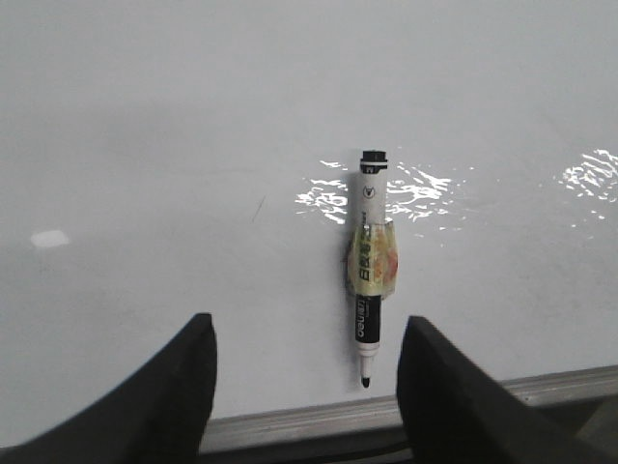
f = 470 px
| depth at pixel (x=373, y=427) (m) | 0.295 |
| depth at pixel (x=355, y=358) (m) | 0.292 |
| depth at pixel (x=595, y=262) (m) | 0.298 |
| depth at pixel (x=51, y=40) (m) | 0.257 |
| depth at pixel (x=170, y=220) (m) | 0.273 |
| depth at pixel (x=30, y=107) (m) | 0.260 |
